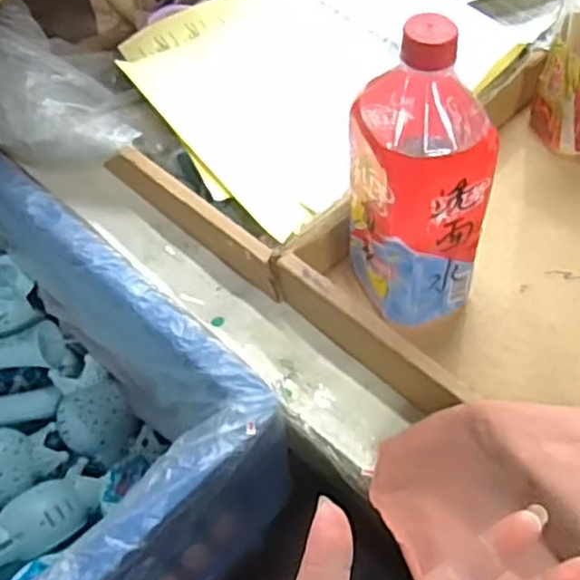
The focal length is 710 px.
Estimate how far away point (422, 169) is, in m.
0.423
